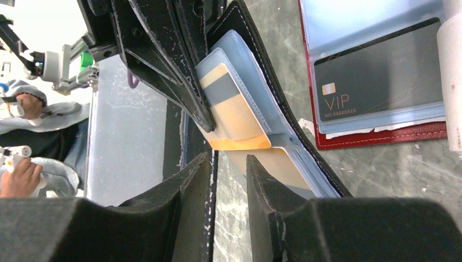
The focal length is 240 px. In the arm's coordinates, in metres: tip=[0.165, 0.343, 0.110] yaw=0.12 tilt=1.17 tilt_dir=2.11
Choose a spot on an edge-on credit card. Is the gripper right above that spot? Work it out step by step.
Edge-on credit card: at (381, 76)
Where the gripper would land: (299, 160)
Offset right in the image ≈ 0.070 m
Offset up in the image ≈ 0.059 m
Image right, in the arm's axes = (cos(yaw), sin(yaw)) = (cos(0.12), sin(0.12)) = (0.993, 0.120)
Image up, in the arm's axes = (-sin(yaw), cos(yaw)) = (-0.120, 0.993)
Move = offset right · image right + offset up · image up = 0.070 · (0.993, 0.120) + 0.059 · (-0.120, 0.993) = (0.062, 0.067) m
Goal = tip + move = (0.165, 0.343) + (0.062, 0.067) = (0.227, 0.410) m
Length of the move = √(0.062² + 0.067²) = 0.091 m
Lined up (within 0.02 m)? 0.091 ≥ 0.02, so no
